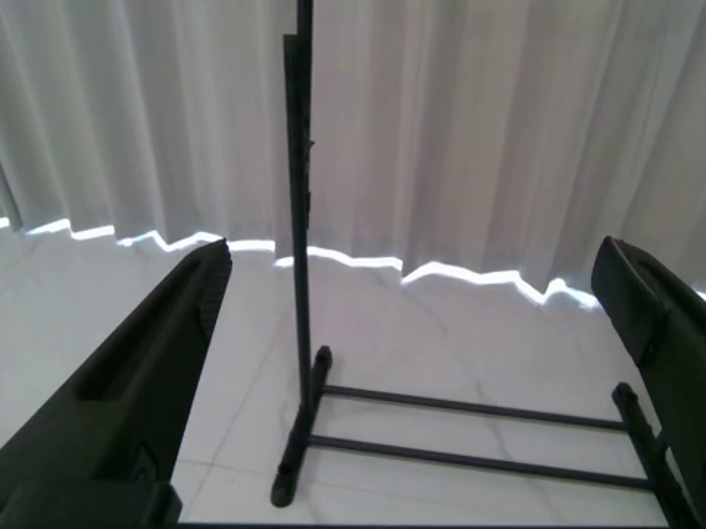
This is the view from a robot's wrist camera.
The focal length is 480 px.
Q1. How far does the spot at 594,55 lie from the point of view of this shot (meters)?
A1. The z-distance from the camera to the spot at 594,55 is 1.14 m.

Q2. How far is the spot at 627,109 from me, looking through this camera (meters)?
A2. The camera is separated from the spot at 627,109 by 1.19 m.

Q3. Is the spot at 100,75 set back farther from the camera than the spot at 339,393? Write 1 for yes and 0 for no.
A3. 1

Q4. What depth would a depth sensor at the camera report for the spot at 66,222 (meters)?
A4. In camera coordinates, the spot at 66,222 has a depth of 1.65 m.

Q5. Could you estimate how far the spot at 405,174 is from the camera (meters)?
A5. The distance from the camera to the spot at 405,174 is 1.39 m.

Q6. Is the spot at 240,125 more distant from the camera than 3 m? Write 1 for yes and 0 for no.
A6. 0

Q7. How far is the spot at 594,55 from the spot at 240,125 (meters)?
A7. Straight-line distance, the spot at 594,55 to the spot at 240,125: 0.97 m.

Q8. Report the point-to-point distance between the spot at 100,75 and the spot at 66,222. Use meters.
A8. Measured in 3D, the distance from the spot at 100,75 to the spot at 66,222 is 0.54 m.

